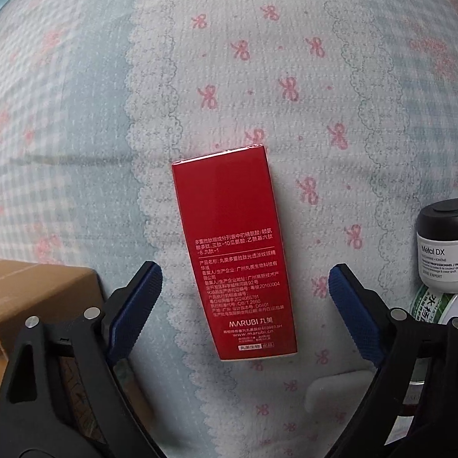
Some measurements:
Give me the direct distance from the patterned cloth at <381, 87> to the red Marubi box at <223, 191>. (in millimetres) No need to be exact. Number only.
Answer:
122
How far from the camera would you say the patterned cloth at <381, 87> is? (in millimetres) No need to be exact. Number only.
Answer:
122
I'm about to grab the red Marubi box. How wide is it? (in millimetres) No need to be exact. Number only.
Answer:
40
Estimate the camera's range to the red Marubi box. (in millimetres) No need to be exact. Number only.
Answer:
95
